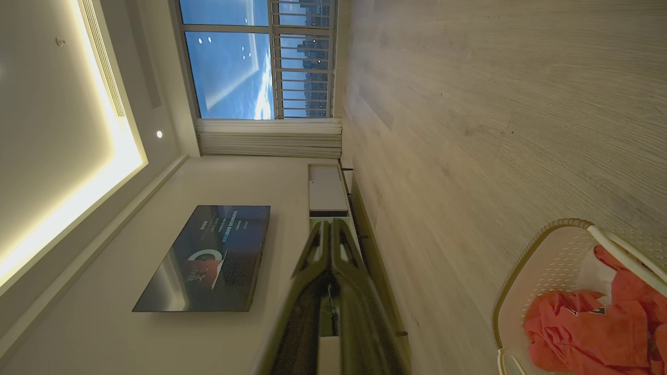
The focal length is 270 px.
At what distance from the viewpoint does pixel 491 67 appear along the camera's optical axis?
753 mm

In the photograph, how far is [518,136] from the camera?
2.159ft

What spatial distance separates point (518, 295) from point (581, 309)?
0.090m

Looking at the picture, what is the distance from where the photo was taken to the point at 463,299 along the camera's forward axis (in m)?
0.915

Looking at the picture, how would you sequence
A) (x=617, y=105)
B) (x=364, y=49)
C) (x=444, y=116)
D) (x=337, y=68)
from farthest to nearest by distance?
(x=337, y=68) > (x=364, y=49) > (x=444, y=116) > (x=617, y=105)

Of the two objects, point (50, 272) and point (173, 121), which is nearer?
point (50, 272)

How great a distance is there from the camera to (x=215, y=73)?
13.827 feet

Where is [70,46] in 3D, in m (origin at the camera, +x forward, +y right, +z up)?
(2.658, -2.709, 1.455)

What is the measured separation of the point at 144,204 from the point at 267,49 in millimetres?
2706

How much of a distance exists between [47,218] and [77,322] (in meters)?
1.227

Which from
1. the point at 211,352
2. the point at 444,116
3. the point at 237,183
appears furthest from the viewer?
the point at 237,183

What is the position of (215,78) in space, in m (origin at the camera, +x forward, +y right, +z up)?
(4.240, -1.841, 1.711)

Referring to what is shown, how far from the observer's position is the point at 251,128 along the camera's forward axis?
13.391 feet

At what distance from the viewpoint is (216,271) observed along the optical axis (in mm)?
2000

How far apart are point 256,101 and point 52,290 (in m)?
3.298

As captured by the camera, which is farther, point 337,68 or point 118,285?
point 337,68

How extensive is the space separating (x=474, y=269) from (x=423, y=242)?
1.260 feet

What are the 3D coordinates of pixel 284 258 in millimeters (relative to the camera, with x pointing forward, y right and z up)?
(2245, -396, -585)

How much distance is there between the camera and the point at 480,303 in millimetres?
822

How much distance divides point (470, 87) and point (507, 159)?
28.9 centimetres

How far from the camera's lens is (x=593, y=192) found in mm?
483

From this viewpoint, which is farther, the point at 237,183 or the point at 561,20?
the point at 237,183

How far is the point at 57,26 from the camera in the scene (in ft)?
8.193
